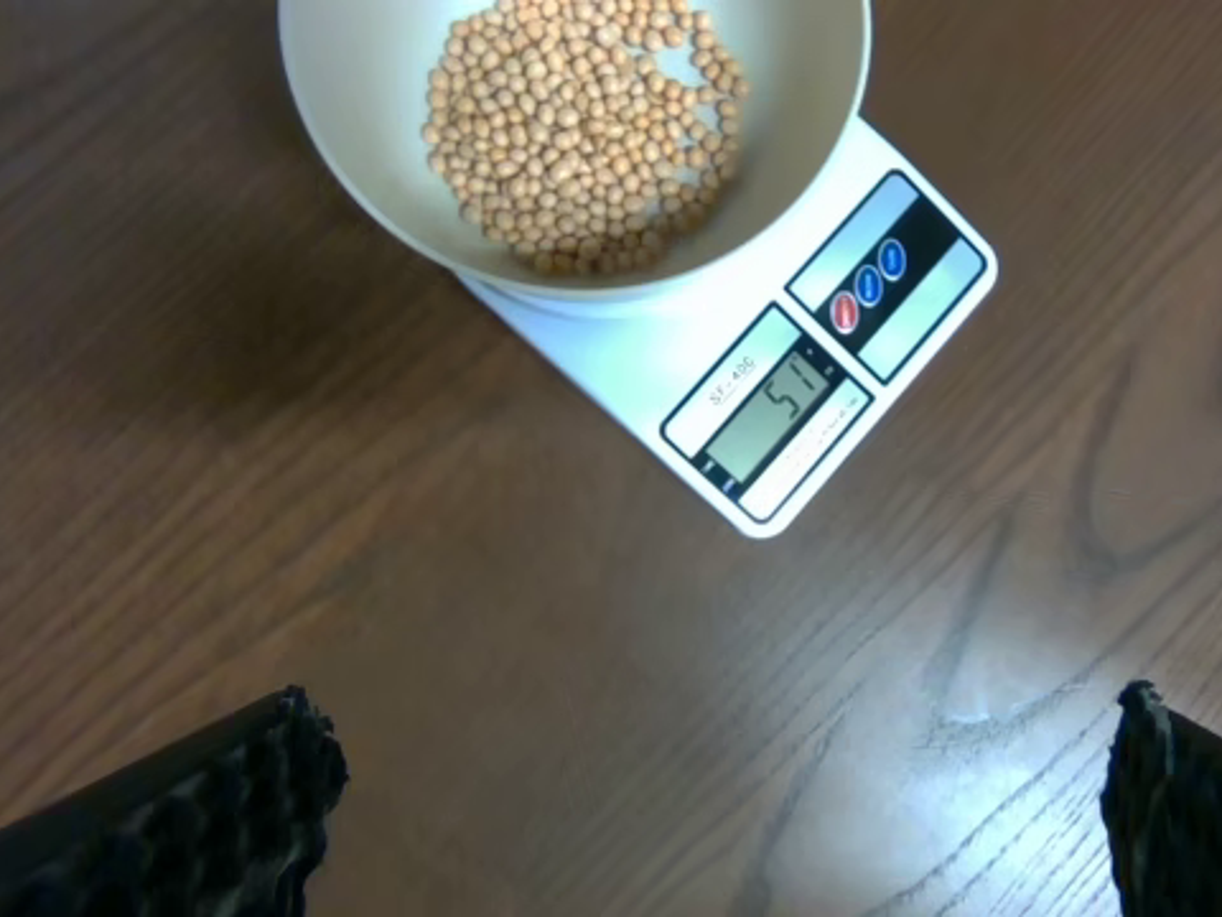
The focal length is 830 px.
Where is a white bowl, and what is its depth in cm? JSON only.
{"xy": [362, 47], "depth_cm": 25.4}
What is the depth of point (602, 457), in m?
0.327
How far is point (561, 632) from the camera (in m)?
0.320
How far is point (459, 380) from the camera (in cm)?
32.3
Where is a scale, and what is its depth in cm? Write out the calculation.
Position in the image: (754, 378)
Opposite edges: (615, 416), (871, 129)
Apparent span = sqrt((871 - 615)^2 + (416 - 129)^2) = 385 px
Real span: about 15.0 cm
Depth = focal length * real span / apparent span = 830 * 15.0 / 385 = 32.3 cm
